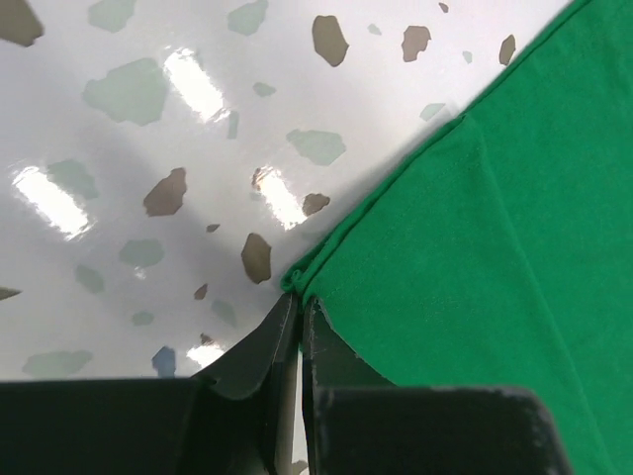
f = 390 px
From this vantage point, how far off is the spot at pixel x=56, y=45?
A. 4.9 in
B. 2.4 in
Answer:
A
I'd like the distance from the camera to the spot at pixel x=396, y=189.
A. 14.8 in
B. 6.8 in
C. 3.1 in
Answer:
B
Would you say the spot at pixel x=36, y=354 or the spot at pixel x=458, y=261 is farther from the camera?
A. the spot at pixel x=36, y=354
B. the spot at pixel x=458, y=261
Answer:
B
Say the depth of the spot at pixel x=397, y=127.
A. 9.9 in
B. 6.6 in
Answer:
B
